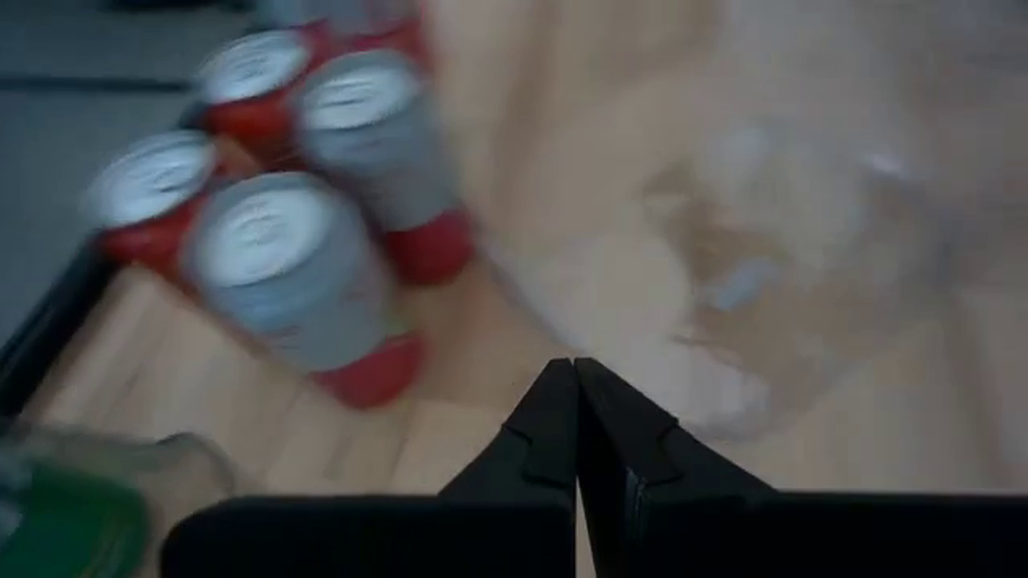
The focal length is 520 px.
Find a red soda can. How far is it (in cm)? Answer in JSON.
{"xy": [370, 122], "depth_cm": 22.9}
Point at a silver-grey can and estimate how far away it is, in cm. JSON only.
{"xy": [283, 264], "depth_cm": 19.3}
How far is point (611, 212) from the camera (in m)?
0.335
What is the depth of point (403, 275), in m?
0.310
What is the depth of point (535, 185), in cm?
35.6
